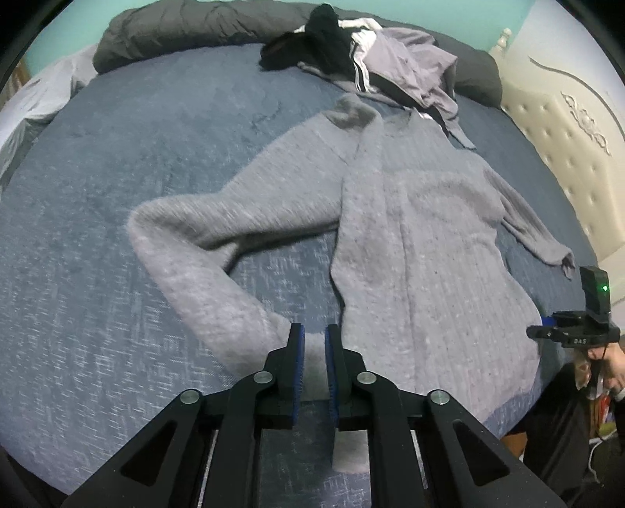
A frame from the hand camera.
Input: Please tell me the depth of point (x=357, y=321) as seen from the camera.
Output: 217 millimeters.
Input: Tell me how far into the scene point (x=474, y=165) sits, measured from the camera.
Output: 351 millimeters.
Input: Distance of point (x=243, y=184) from the lens?
Output: 256 millimeters.
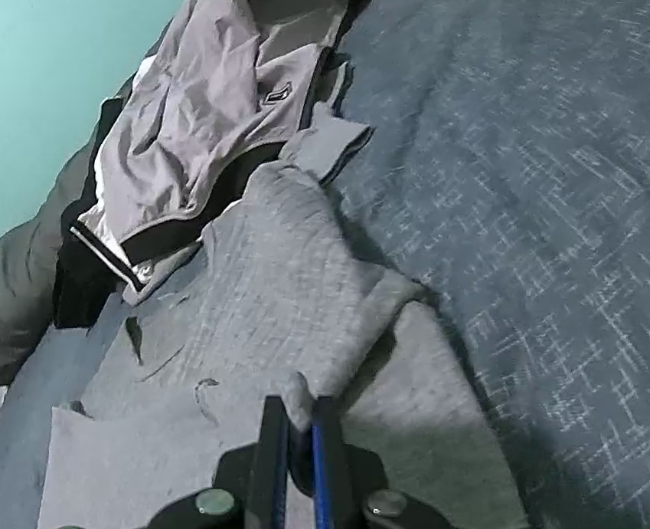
Input: Please tell me the depth of point (x=389, y=321) as seen from the camera.
Output: 223 millimeters.
Input: Tell me how far into the scene point (x=279, y=114) sits, measured from the camera.
Output: 485 millimeters.
Input: Distance of point (x=12, y=221) from the lens?
Output: 1135 millimeters.
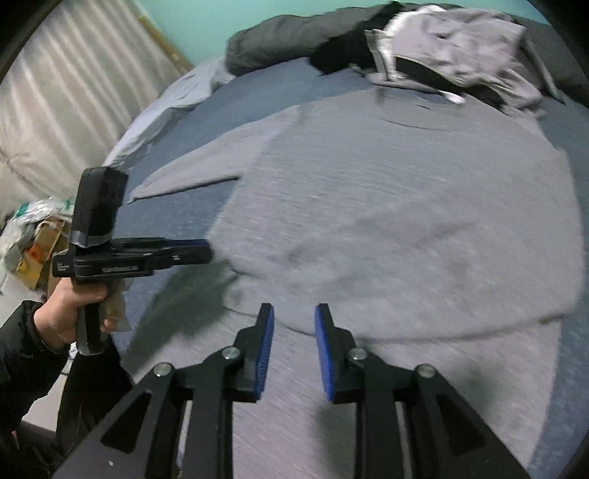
Input: Please tell me the depth of point (x=227, y=357) as seen from the camera.
Output: 73 millimeters.
Input: Tell me how far into the scene point (x=423, y=181) sits, measured from the camera.
Output: 200 millimeters.
Input: Distance of point (x=389, y=200) from the lens?
Output: 207 millimeters.
